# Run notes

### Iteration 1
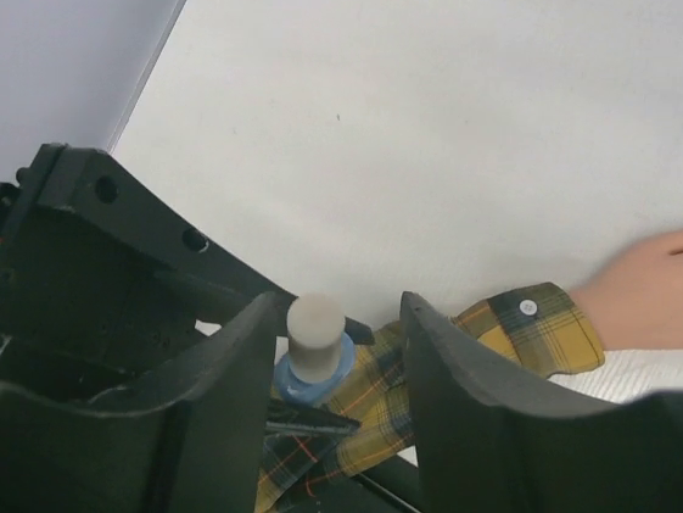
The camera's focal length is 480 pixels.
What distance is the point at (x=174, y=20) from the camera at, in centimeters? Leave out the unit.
63.9
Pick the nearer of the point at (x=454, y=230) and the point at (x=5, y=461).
point at (x=5, y=461)

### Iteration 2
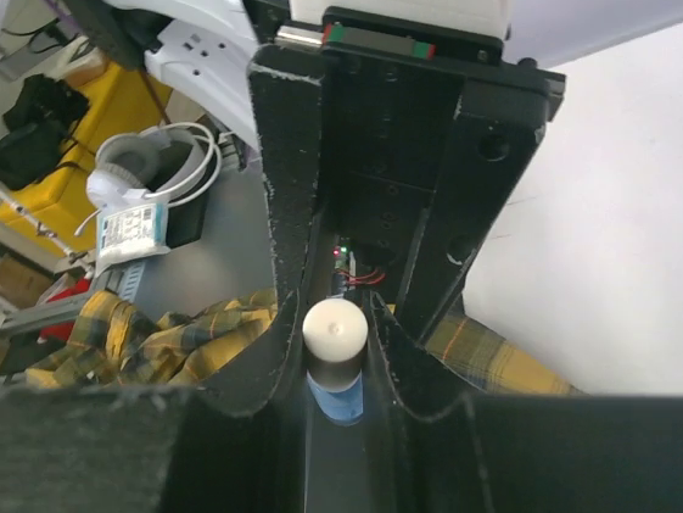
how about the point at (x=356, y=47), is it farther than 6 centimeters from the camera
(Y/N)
Y
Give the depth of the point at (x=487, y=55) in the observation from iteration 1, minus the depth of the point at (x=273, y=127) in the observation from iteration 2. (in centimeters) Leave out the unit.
32.5
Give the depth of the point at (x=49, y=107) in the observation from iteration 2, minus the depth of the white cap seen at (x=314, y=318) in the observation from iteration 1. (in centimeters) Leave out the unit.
220.0
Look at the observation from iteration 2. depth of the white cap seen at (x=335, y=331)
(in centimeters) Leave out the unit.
11.3
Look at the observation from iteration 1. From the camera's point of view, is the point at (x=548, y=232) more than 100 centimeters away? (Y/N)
N
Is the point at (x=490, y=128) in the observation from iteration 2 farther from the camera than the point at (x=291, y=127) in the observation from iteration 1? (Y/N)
N
